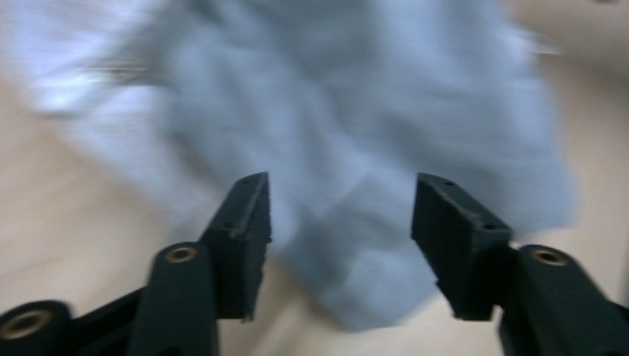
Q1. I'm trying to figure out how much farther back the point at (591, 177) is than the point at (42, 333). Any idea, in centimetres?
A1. By about 15.2 cm.

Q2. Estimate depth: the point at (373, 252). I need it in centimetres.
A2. Close to 15.3 cm.

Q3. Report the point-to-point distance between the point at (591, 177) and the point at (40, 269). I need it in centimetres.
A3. 30.1 cm or so.

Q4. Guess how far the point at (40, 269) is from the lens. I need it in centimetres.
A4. Close to 13.3 cm.

